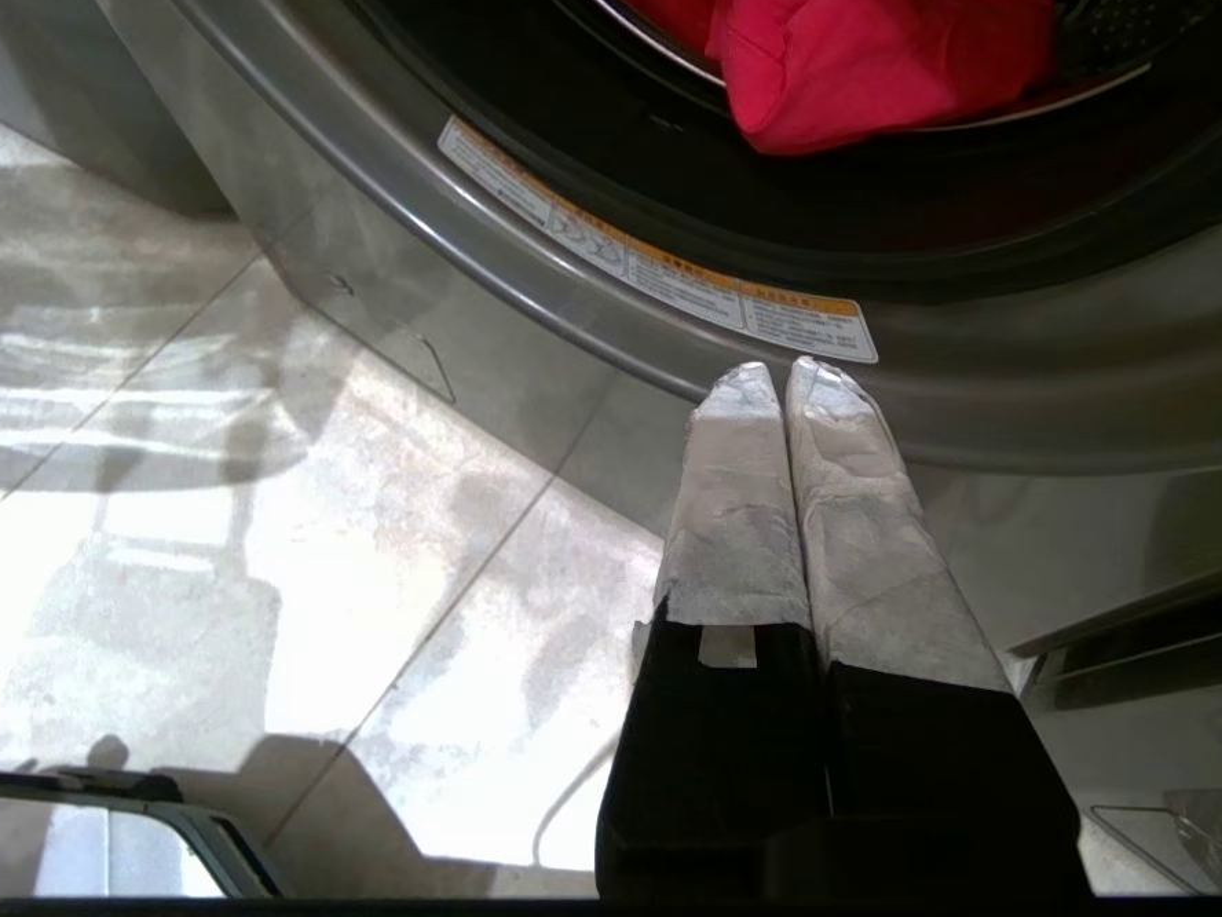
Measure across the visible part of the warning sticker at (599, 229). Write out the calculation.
Actual size: about 24.2 cm
Edges: (450, 160), (877, 357)
Size in pixels = sqrt((877 - 450)^2 + (357 - 160)^2) = 470 px
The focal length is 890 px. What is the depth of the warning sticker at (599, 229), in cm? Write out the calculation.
Distance = focal length * actual size / size in pixels = 890 * 24.2 / 470 = 45.8 cm
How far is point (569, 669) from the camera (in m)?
0.686
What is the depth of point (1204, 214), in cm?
26.1
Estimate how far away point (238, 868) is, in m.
0.436
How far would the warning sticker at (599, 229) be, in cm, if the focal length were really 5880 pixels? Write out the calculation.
Distance = focal length * actual size / size in pixels = 5880 * 24.2 / 470 = 302.8 cm
